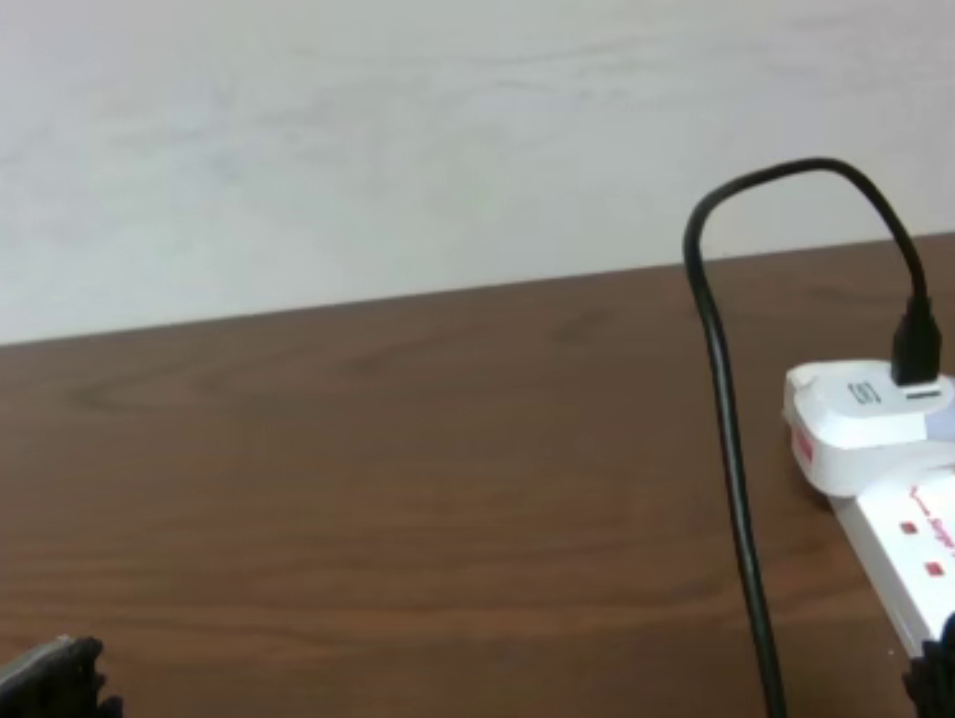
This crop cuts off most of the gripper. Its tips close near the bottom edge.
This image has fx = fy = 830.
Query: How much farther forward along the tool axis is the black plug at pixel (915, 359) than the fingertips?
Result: Approx. 231 mm.
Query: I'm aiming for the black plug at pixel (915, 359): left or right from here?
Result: Right.
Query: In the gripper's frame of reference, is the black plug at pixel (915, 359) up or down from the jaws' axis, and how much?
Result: Down: 47 mm.
